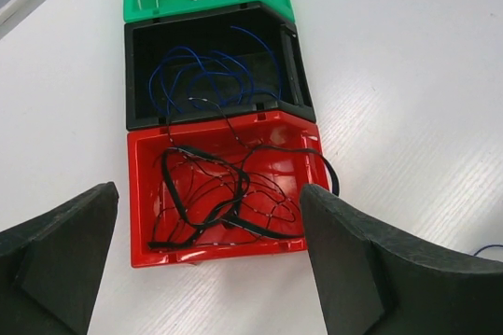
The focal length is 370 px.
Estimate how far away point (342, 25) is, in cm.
43.2
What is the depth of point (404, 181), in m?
0.367
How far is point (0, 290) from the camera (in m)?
0.071
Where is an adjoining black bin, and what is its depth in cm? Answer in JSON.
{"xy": [205, 32], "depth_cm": 38.7}
